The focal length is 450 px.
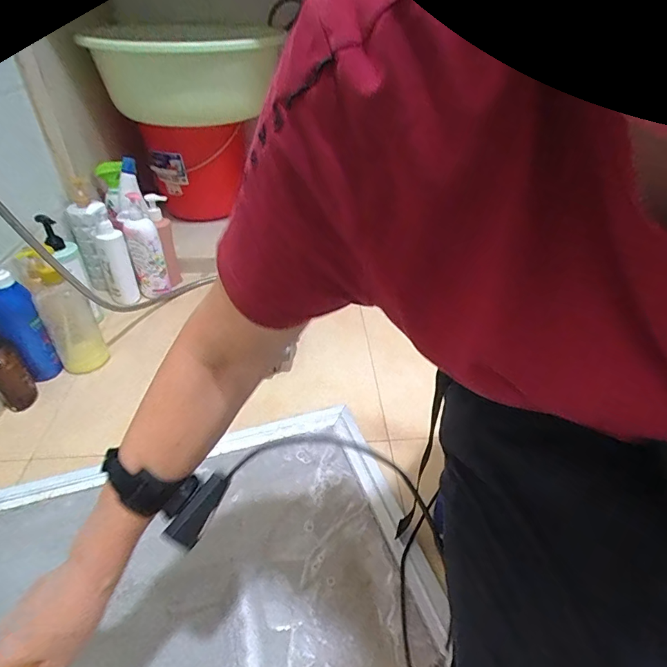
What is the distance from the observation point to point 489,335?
233mm

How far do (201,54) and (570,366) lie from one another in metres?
0.983

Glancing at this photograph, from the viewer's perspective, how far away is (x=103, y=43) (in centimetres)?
98.6

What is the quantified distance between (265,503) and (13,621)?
33.0 centimetres

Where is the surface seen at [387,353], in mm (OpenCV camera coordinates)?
(109, 40, 912)

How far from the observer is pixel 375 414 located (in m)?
0.818

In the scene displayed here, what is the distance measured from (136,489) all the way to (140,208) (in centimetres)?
79.0

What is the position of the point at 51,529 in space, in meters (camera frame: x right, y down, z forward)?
(-0.383, 0.266, 0.608)

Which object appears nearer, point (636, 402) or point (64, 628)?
point (636, 402)

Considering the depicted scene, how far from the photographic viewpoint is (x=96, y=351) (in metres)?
0.937

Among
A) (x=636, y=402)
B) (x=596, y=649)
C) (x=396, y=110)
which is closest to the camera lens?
(x=396, y=110)

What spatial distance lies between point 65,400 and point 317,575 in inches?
21.74

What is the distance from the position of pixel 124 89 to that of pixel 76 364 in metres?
0.612

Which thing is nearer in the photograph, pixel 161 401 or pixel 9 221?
pixel 161 401

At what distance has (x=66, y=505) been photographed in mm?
635

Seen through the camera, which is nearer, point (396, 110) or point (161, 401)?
point (396, 110)

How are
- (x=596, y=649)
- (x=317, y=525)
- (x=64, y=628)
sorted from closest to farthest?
(x=596, y=649) < (x=64, y=628) < (x=317, y=525)

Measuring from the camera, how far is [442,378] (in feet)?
1.639

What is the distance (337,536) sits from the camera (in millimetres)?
622

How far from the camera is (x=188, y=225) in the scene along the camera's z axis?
1.225 meters

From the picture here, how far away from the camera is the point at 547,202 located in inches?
7.57

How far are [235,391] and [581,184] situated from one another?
0.308 meters

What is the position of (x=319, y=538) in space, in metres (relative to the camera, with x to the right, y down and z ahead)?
(-0.020, 0.284, 0.620)
